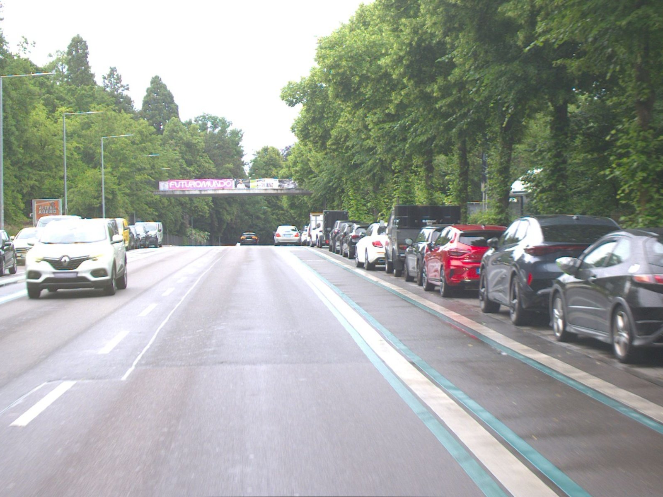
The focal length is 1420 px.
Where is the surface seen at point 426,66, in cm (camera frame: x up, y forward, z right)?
(508, 3988, 267)

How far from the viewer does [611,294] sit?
16.0 metres

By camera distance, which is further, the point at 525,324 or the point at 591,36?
the point at 591,36

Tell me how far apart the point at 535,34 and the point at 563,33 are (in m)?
0.76

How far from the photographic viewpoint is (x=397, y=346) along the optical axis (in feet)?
56.7

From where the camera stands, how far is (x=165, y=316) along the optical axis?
72.4ft

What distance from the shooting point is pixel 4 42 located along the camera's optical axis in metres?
76.6

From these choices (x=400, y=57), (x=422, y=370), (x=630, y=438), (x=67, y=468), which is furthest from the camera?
(x=400, y=57)

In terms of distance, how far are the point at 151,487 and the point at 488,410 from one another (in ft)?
13.1

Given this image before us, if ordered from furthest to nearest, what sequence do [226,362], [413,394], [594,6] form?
1. [594,6]
2. [226,362]
3. [413,394]

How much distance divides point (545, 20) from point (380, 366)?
717 inches

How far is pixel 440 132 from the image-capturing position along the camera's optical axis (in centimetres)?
5522

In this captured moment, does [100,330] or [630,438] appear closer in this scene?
[630,438]

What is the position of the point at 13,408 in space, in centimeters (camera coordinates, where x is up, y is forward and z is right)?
(-132, 1176, -264)

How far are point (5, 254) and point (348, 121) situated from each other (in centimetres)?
4236

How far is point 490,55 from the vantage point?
35.9 metres

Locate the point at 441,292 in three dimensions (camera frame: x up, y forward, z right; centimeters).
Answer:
(-89, 2873, 221)

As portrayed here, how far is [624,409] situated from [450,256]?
17370 millimetres

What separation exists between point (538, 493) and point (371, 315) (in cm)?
1423

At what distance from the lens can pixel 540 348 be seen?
55.3 feet

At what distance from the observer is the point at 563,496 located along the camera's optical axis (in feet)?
26.0

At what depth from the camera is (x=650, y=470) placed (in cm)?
870

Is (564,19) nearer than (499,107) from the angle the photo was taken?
Yes
